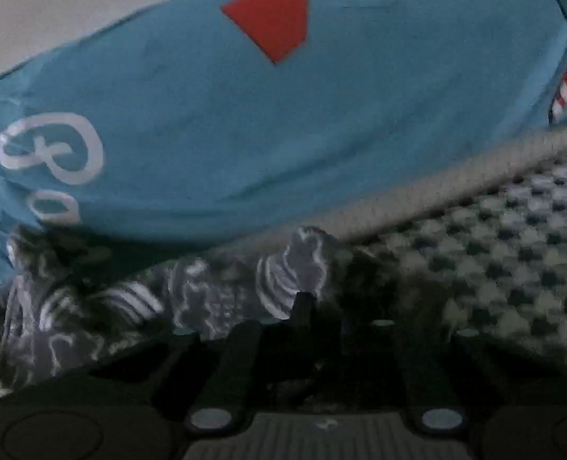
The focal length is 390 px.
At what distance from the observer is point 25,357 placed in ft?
0.597

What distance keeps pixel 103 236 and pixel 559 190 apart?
0.315 metres

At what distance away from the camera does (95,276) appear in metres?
0.246

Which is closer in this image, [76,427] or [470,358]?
[76,427]

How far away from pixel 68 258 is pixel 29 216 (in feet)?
0.137

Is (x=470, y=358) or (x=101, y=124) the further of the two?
(x=101, y=124)

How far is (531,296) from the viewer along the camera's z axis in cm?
17.1

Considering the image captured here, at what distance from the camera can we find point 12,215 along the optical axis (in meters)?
0.228

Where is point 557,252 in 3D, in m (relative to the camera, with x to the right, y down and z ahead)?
(0.157, 0.015, 0.185)

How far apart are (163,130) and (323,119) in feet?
0.340

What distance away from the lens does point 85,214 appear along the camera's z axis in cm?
23.7

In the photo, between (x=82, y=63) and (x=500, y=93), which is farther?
(x=500, y=93)

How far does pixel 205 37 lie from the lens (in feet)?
0.737

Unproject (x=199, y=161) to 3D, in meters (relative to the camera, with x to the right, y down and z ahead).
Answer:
(-0.054, -0.043, 0.242)

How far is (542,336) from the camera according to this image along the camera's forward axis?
0.152 m

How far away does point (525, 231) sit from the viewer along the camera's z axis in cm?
20.5

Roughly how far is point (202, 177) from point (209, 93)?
0.175 feet
